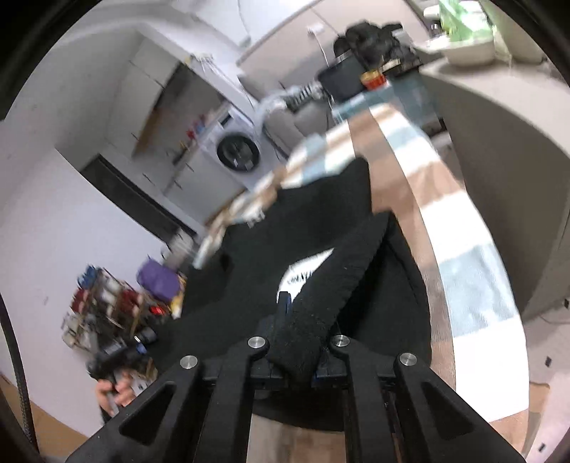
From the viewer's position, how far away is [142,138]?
2475mm

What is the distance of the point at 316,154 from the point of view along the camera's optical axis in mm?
496

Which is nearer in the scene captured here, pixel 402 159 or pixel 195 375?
pixel 195 375

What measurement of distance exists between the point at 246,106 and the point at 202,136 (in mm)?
681

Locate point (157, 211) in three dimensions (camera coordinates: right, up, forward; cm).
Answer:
(-216.5, 58.0, 293.1)

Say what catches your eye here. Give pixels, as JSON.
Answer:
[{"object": "cluttered rack", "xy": [106, 306]}, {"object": "white label", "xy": [303, 272]}]

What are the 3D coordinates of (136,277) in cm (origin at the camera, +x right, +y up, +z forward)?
(-146.0, -28.2, 162.6)

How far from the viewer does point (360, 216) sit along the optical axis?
24.1 cm

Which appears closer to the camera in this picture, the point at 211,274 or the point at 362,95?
the point at 211,274

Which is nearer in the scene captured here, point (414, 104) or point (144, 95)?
point (414, 104)

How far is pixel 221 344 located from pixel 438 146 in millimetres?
1201

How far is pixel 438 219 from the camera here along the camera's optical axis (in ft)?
0.587

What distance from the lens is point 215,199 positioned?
297.1 centimetres

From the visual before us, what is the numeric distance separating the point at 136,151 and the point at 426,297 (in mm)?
4021

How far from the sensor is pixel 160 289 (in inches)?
66.18

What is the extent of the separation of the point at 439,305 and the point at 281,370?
0.135 meters

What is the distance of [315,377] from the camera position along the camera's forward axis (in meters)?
0.077

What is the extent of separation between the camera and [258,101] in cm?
191.5
